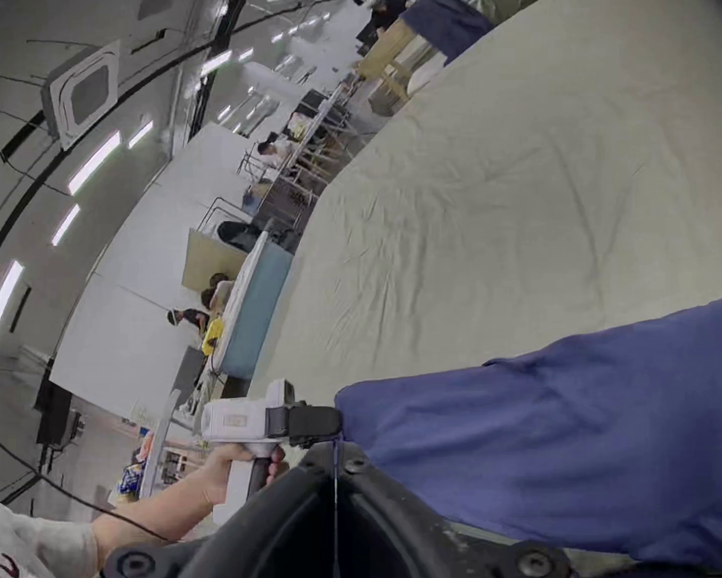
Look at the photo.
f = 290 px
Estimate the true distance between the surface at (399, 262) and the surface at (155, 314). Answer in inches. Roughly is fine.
201 inches
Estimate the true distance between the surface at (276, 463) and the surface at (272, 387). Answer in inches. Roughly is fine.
4 inches
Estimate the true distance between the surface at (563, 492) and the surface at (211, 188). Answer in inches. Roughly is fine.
259 inches
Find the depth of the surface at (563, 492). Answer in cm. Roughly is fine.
13 centimetres from the camera.
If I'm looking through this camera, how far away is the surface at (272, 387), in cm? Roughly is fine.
Somewhere near 37 centimetres.
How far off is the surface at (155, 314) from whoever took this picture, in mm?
Maybe 4056 millimetres.
